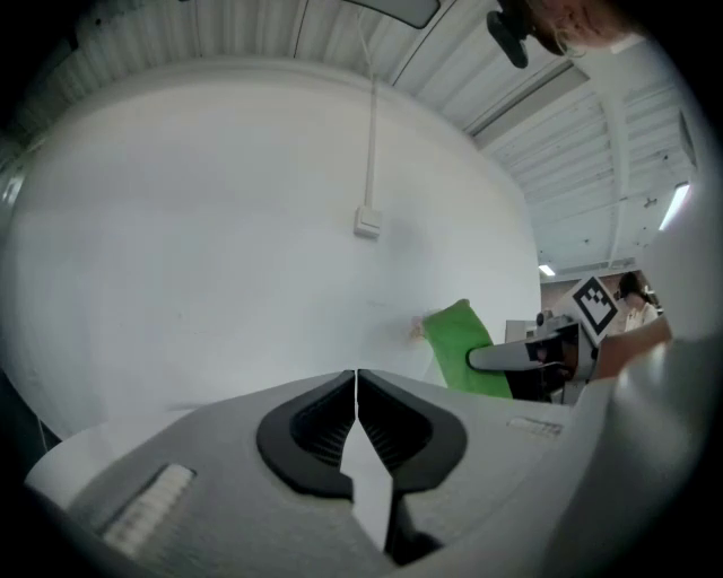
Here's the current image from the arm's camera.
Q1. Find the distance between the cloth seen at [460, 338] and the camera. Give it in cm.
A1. 18.3 cm.

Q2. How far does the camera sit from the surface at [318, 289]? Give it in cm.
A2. 49.1 cm.

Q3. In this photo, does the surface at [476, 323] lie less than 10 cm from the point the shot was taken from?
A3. No.

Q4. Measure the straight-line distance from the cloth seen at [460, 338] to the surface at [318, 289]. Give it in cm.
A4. 39.3 cm.

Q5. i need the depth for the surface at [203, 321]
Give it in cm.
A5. 36.7 cm.

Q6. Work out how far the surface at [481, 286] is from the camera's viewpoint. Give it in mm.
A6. 788 mm.

